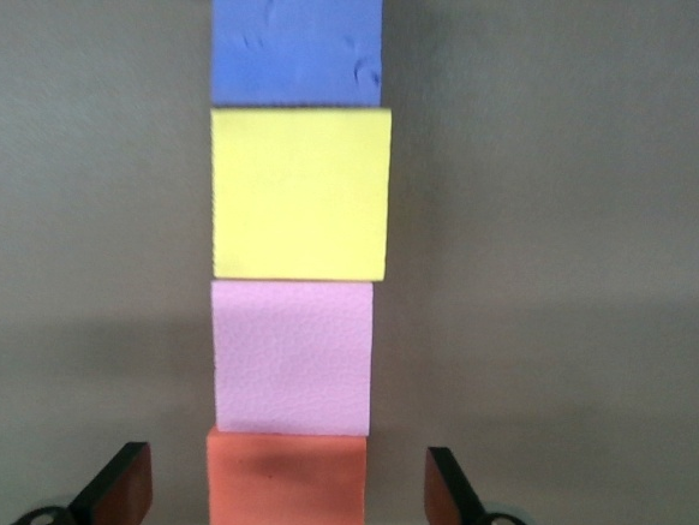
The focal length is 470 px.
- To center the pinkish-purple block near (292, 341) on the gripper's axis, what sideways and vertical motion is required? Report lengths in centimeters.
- 0.1 cm right / 4.3 cm up
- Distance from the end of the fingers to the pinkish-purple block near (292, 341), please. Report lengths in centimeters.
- 4.5 cm
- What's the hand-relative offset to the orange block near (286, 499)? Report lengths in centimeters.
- 0.2 cm left / 2.2 cm down / 1.9 cm forward
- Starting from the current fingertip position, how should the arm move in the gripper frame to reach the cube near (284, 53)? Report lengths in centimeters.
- 0.1 cm left / 14.5 cm up / 0.7 cm forward
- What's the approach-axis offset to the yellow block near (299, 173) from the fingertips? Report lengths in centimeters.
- 0.8 cm
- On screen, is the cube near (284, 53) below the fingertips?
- no
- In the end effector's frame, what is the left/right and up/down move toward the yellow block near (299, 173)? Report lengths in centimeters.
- 0.4 cm right / 10.4 cm up
